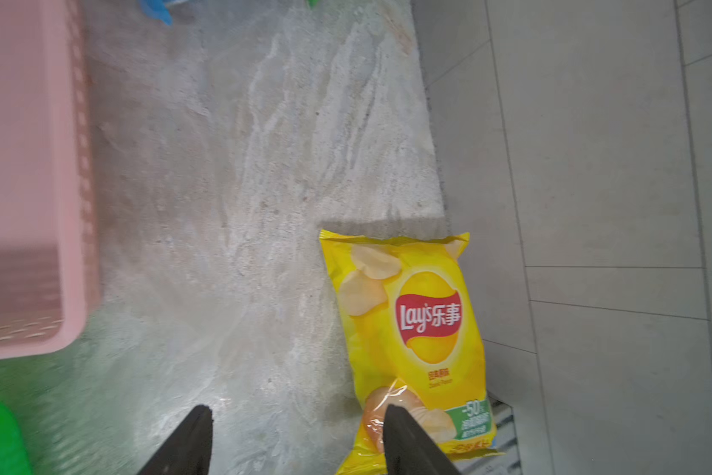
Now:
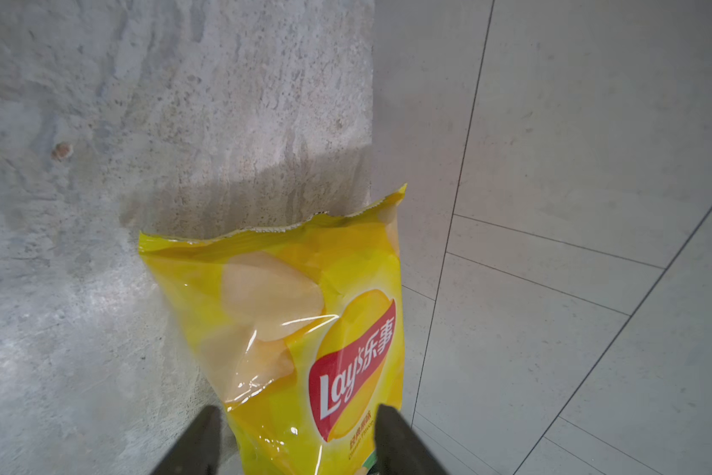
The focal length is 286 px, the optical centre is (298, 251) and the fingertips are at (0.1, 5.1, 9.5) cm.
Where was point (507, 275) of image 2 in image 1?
[587, 309]
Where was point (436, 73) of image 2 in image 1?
[486, 179]
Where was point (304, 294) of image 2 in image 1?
[390, 261]
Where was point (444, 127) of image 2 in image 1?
[499, 208]
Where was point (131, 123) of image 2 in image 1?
[326, 193]
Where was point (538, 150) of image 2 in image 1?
[564, 207]
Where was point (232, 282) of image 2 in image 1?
[355, 250]
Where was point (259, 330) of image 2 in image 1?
[368, 271]
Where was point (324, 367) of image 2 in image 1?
[402, 301]
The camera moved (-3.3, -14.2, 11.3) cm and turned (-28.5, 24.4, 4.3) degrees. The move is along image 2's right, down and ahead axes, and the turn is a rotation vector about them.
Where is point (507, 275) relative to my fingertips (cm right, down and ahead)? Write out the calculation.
Same point in image 1: (587, 309)
Lens distortion: small
Without the rotation = (587, 309) rotated by (28.5, -24.4, -4.3) degrees = (410, 152)
Parallax in y = 152 − 275 = -123 px
Pixels from centre = 152 − 251 = -99 px
Depth = (focal length × move down − pixels from centre × move ahead) / parallax = (286 × (-14.2) − (-99) × 11.3) / (-123) = (-4061.2 − (-1118.7)) / (-123) = -2942.5 / (-123) = 23.9 cm
Right of the camera ≈ 17.6 cm
Down from the camera ≈ 1.9 cm
From the fingertips = (right, down, depth) − fingertips = (17.6, 1.9, 23.9) − (0.1, 5.1, 9.5) = (17.5, -3.2, 14.4) cm
Between the fingers? no
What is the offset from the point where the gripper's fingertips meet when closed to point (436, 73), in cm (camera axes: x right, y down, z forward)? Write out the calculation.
Same point in image 1: (486, 179)
Lens distortion: small
Without the rotation = (486, 179) rotated by (28.5, -24.4, -4.3) degrees = (358, 9)
Parallax in x = 358 − 436 = -78 px
Pixels from centre = 358 − 298 = 60 px
Depth = (focal length × move right − pixels from centre × move ahead) / parallax = (286 × (-3.3) − 60 × 11.3) / (-78) = (-943.8 − 678) / (-78) = -1621.8 / (-78) = 20.8 cm
Right of the camera ≈ 10.1 cm
Down from the camera ≈ -12.1 cm
From the fingertips = (right, down, depth) − fingertips = (10.1, -12.1, 20.8) − (0.1, 5.1, 9.5) = (10.0, -17.2, 11.3) cm
Between the fingers? no
